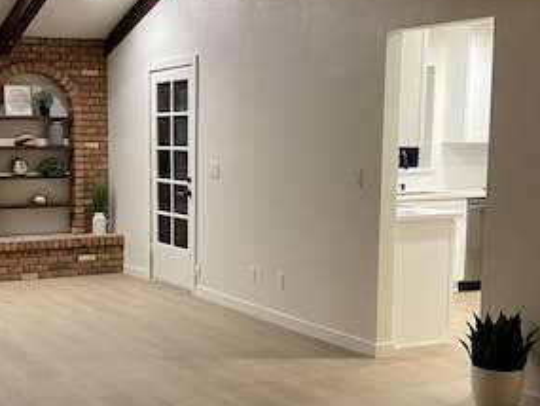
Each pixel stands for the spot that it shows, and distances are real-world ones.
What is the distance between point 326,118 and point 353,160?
0.38 metres

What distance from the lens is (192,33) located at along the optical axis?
7.54m

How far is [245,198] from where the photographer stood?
22.4 feet

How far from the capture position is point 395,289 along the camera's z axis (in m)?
5.71

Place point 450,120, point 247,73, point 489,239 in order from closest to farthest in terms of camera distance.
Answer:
point 489,239 → point 247,73 → point 450,120

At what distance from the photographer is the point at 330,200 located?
592 cm

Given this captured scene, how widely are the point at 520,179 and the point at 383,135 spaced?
1.08 metres

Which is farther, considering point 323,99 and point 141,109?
point 141,109

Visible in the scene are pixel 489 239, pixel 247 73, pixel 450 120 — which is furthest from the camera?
pixel 450 120

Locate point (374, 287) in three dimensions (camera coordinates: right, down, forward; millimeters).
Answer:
(621, 514, 5591)

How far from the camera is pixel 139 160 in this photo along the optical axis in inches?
338

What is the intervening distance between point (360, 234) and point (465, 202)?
7.60 feet

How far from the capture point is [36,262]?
27.8 feet

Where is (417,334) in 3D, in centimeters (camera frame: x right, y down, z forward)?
(92, 83, 582)

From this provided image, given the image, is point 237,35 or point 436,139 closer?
point 237,35

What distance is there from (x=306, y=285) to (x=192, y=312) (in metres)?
1.13

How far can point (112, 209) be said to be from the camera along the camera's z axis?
9242 mm

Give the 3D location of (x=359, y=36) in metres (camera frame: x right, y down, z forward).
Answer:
(0.52, -0.99, 5.65)

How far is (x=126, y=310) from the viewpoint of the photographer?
273 inches

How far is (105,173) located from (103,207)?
44 cm

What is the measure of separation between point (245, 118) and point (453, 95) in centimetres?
220

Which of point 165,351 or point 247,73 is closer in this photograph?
point 165,351

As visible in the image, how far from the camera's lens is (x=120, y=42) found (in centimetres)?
896
